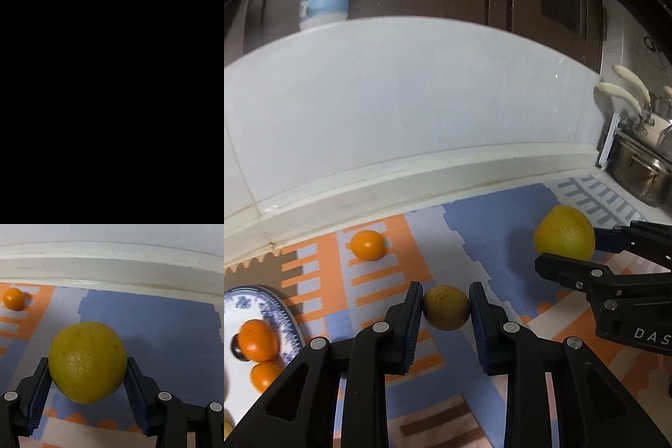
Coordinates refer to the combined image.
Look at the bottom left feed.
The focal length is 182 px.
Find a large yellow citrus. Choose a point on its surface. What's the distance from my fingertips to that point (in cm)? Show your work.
Where the fingertips would meet: at (88, 362), depth ≈ 12.9 cm
Large yellow citrus: at (87, 362), depth ≈ 8.6 cm
Ahead = object depth − fingertip depth = 8.6 − 12.9 = -4.3 cm
Right of the fingertips ≈ -0.1 cm
Down from the fingertips ≈ -1.2 cm
Straight-line distance = √(ahead² + right² + down²) = √((-4.3)² + (-0.1)² + (-1.2)²) = 4.5 cm
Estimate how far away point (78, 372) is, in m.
0.086
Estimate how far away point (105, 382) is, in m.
0.086
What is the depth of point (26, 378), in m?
0.091
